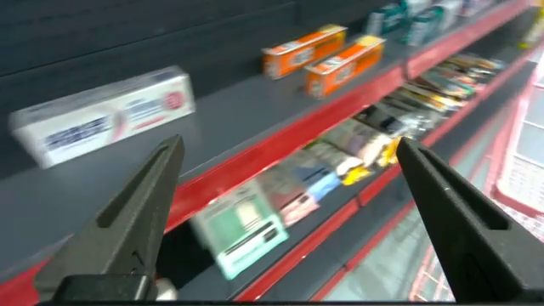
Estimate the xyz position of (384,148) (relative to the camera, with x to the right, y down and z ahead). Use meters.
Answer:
(0.358, -0.032, 0.893)

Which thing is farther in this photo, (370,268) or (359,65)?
(370,268)

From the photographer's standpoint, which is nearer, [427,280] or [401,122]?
[401,122]

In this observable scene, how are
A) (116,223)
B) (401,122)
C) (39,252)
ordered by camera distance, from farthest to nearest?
(401,122) > (39,252) > (116,223)

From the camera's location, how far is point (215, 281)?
649 millimetres

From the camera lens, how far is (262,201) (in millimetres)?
713

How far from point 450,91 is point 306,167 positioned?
78.8 cm

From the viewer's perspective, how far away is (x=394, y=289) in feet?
3.699

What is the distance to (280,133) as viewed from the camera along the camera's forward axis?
38.4 cm

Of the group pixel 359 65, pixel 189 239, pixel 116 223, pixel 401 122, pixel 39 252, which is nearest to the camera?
pixel 116 223

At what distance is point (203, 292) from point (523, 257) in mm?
663

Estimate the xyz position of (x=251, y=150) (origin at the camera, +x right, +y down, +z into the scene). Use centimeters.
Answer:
(-2.7, -1.1, 36.3)

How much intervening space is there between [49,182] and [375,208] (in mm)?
1188

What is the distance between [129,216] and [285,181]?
0.740 m

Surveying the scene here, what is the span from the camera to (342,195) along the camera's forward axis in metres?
0.827

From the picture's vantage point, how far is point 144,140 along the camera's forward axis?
0.380 metres

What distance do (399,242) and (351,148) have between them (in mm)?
630

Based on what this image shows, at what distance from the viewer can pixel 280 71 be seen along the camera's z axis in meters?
0.478

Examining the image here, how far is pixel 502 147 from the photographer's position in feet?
2.565

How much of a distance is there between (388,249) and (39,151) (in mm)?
1274

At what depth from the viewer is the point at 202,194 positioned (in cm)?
34.0

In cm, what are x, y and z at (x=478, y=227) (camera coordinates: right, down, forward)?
(6.0, 2.0, 8.1)

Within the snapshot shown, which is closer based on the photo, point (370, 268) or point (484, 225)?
point (484, 225)
